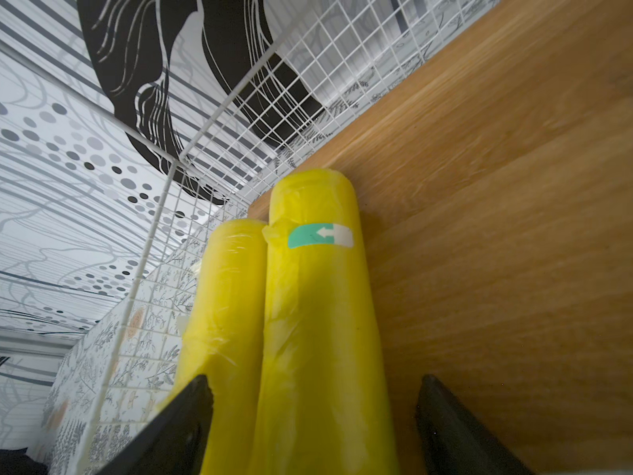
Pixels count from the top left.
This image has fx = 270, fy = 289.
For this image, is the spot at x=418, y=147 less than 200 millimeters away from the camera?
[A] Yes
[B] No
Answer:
[A] Yes
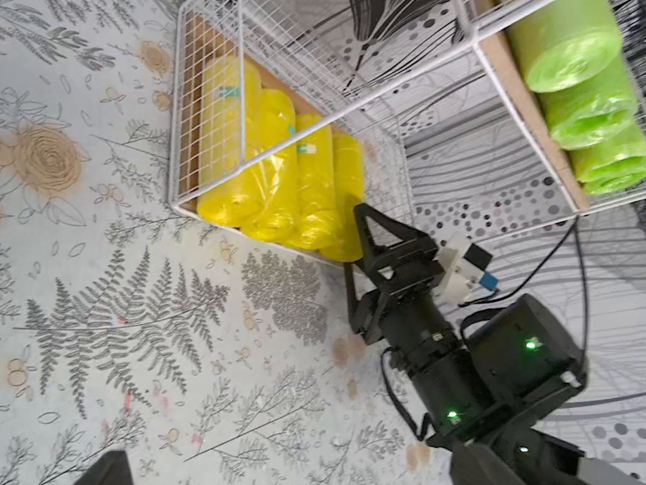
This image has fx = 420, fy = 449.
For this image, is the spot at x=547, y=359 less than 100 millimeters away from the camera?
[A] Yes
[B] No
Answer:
[B] No
